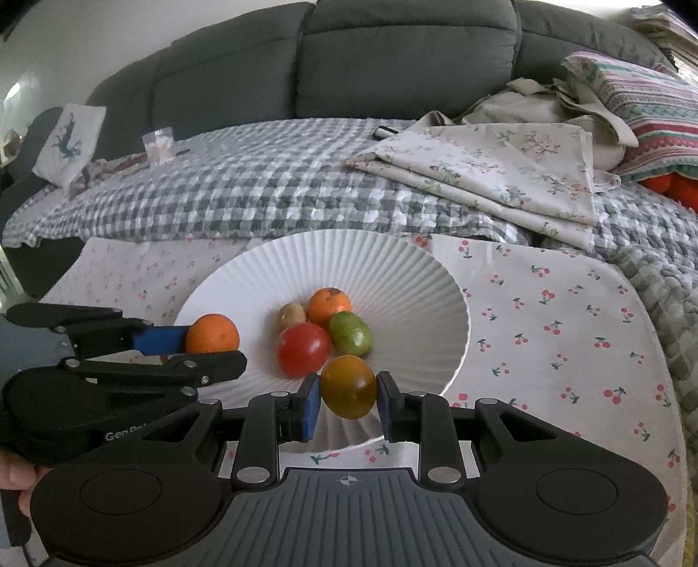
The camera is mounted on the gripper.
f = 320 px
The real-world distance between the point at (117,174) and the point at (374,55) is approximately 0.79 m.
The scene depth at the point at (138,404) is 0.10 m.
The image puts the point at (420,131) at a depth of 0.48 m.
Of the point at (514,168) and the point at (117,174), the shallower in depth is the point at (514,168).
A string stretched from the point at (420,131) to the point at (138,404) would measure 0.53 m.
